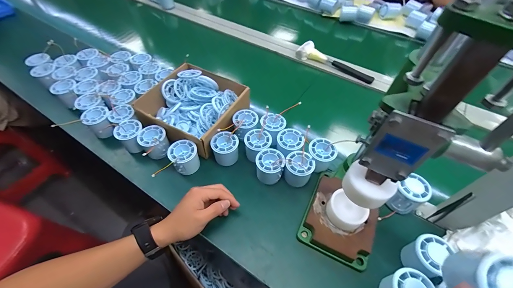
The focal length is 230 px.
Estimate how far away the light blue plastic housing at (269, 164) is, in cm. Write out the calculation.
Edge pixels: (269, 148), (269, 185)
Real size ≈ 7.4 cm
Size in the image = 185 − 148 = 37 px
Depth = focal length × real size ÷ size in the image = 230 × 7.4 ÷ 37 = 46.0 cm
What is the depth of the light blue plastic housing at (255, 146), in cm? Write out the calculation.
Edge pixels: (270, 134), (247, 157)
Real size ≈ 7.0 cm
Size in the image = √((270 − 247)² + (157 − 134)²) = 33 px
Depth = focal length × real size ÷ size in the image = 230 × 7.0 ÷ 33 = 48.8 cm
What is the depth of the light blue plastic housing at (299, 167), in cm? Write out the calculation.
Edge pixels: (299, 150), (299, 187)
Real size ≈ 7.4 cm
Size in the image = 187 − 150 = 37 px
Depth = focal length × real size ÷ size in the image = 230 × 7.4 ÷ 37 = 46.0 cm
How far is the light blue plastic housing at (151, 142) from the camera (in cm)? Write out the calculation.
Edge pixels: (153, 125), (153, 159)
Real size ≈ 7.3 cm
Size in the image = 159 − 125 = 34 px
Depth = focal length × real size ÷ size in the image = 230 × 7.3 ÷ 34 = 49.4 cm
